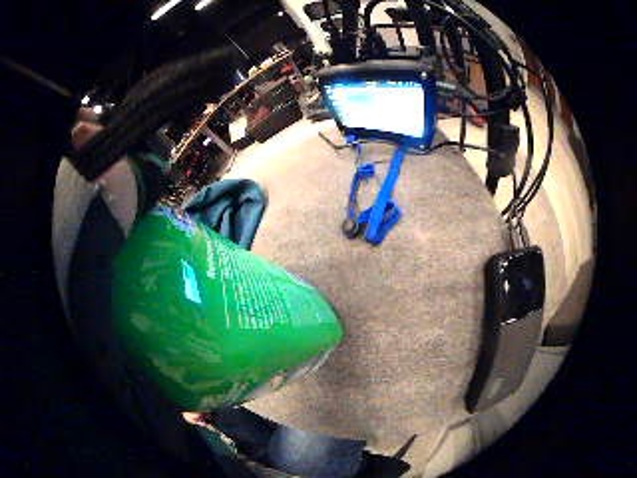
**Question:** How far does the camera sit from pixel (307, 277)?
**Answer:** ~15.7 cm.

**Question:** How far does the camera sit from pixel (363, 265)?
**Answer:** ~13.7 cm.

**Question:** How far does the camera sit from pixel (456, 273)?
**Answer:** ~9.7 cm.

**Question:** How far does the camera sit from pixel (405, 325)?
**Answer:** ~10.2 cm.

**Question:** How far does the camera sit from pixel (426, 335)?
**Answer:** ~9.0 cm.

